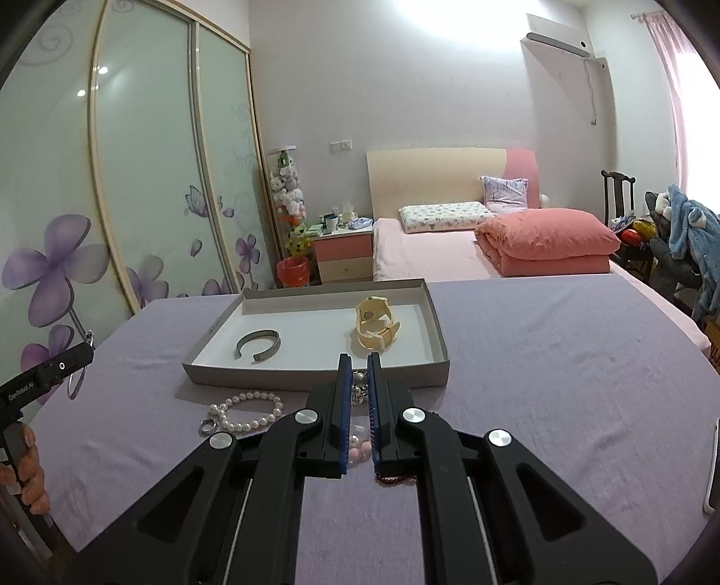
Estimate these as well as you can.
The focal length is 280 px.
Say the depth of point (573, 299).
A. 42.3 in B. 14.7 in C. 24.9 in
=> B
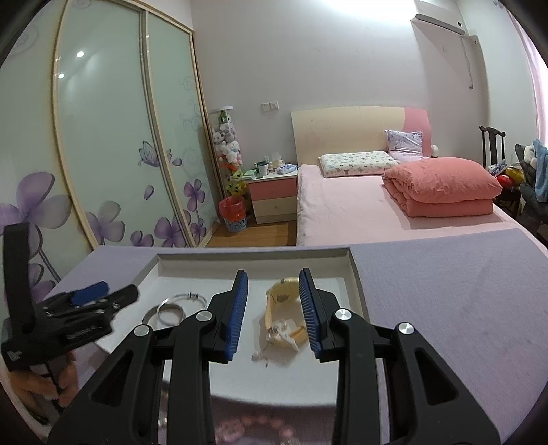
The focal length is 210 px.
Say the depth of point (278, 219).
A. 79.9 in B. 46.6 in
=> A
